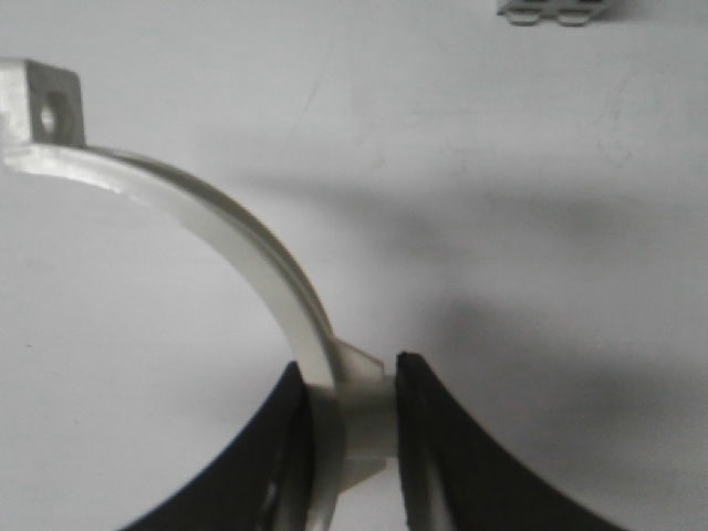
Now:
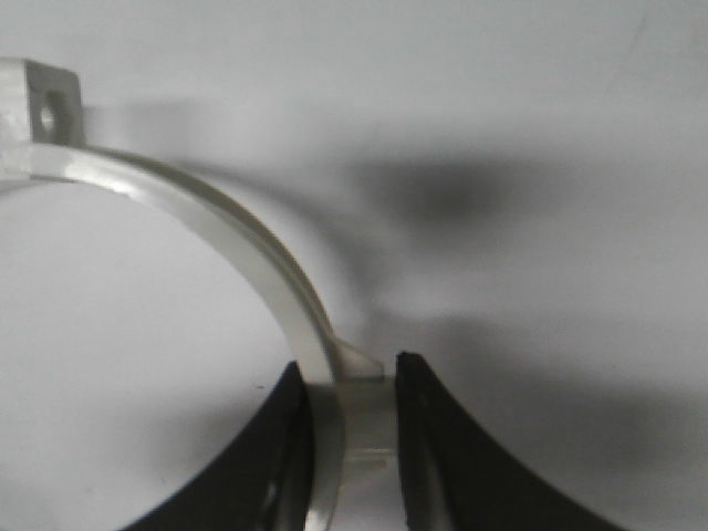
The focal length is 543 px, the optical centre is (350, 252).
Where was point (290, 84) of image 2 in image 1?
hidden
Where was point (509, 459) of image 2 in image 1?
on the gripper
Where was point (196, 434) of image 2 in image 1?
out of view
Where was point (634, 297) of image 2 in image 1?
hidden
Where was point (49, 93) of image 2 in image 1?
moved
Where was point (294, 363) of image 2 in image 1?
on the gripper
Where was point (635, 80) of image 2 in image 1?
[304, 133]
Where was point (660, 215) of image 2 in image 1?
[323, 234]
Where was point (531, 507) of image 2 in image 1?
on the gripper
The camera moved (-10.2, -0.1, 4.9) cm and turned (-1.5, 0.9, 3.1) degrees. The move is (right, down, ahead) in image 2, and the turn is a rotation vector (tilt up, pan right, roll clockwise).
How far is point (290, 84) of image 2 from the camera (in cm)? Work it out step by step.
Match in image 1: hidden, so can't triangulate
Depth by eye: about 15.2 cm
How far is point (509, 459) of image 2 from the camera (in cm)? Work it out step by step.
Match in image 1: it moves with the camera, so can't triangulate
Depth by eye: about 7.5 cm
